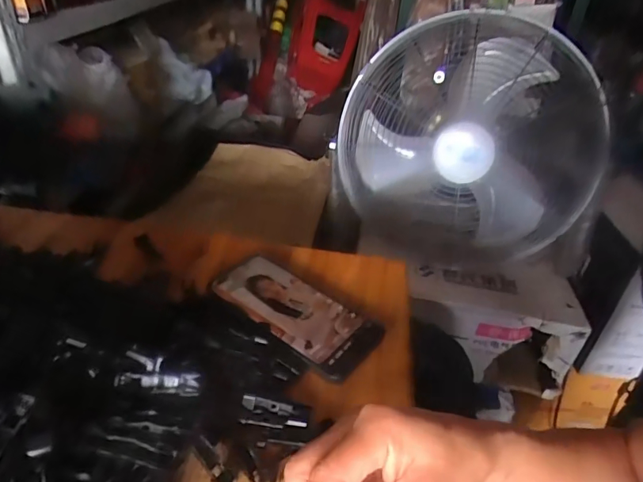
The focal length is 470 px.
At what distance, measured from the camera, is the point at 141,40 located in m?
1.94

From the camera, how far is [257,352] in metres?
0.38

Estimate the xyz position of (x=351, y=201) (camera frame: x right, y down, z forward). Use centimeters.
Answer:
(5.9, -7.8, 93.7)

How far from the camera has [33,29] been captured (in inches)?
42.51

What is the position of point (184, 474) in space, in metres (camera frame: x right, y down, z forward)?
(-0.093, 0.158, 0.320)

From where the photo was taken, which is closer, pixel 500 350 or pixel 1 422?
pixel 1 422

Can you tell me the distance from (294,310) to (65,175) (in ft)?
3.17

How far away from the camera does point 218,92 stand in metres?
2.46

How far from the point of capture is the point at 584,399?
101.3 centimetres

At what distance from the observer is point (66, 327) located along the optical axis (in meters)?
0.30

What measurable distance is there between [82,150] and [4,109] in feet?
0.87

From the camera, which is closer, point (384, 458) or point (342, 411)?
point (384, 458)

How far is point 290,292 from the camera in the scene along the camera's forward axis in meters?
0.46

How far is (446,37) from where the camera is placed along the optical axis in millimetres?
688

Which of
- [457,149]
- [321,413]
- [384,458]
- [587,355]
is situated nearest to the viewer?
[384,458]

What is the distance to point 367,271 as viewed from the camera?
1.634ft

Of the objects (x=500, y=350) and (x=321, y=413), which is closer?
(x=321, y=413)

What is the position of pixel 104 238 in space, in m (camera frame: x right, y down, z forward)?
(-0.246, -0.003, 0.535)

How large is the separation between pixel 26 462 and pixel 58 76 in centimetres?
117.1

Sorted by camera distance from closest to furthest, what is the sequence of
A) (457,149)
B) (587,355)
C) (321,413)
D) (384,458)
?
(384,458) → (321,413) → (457,149) → (587,355)

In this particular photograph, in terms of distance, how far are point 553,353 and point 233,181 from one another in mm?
866

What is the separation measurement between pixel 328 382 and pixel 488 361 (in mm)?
614

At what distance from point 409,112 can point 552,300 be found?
43.0 cm
